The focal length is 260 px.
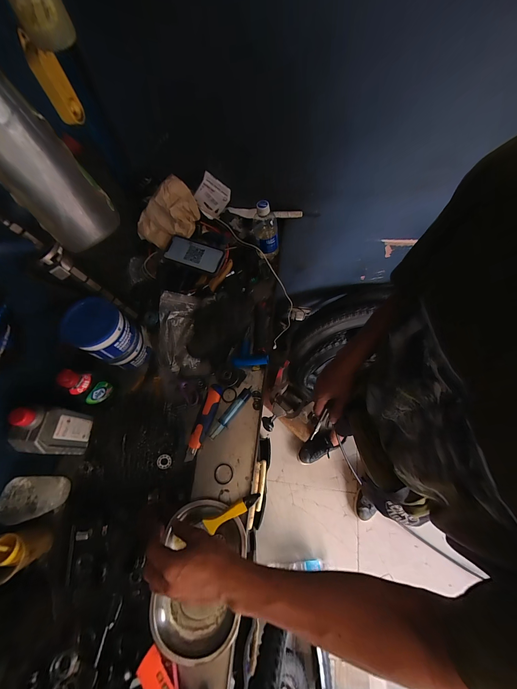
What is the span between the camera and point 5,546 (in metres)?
0.412

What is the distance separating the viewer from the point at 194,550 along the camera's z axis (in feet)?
1.168

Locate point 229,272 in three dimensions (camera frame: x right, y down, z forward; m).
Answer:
(-0.072, -0.182, 0.650)

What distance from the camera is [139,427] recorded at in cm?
52.7

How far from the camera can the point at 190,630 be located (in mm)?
441

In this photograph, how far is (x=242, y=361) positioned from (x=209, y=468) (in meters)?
0.238

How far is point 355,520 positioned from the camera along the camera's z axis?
3.990ft

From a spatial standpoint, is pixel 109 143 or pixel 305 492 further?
pixel 305 492

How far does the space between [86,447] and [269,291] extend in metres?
0.559

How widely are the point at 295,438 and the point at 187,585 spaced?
1074 millimetres

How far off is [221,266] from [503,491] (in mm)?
602

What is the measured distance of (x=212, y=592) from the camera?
33.6 cm

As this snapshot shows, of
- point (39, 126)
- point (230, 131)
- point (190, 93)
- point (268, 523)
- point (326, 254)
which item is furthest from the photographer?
point (268, 523)

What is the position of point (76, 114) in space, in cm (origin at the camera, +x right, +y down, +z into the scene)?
(-36.0, -45.5, 50.8)

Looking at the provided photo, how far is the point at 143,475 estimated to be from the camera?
0.523m

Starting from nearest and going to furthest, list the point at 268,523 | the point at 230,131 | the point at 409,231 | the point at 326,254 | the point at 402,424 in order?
the point at 402,424 < the point at 230,131 < the point at 409,231 < the point at 326,254 < the point at 268,523

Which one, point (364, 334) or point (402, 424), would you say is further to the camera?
point (364, 334)

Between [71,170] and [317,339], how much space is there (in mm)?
955

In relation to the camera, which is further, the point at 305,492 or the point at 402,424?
the point at 305,492

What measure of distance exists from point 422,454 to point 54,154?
0.459m

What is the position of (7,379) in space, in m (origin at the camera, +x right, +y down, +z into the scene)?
(-0.419, 0.058, 0.428)

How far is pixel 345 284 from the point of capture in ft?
3.462

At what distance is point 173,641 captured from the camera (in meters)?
0.426
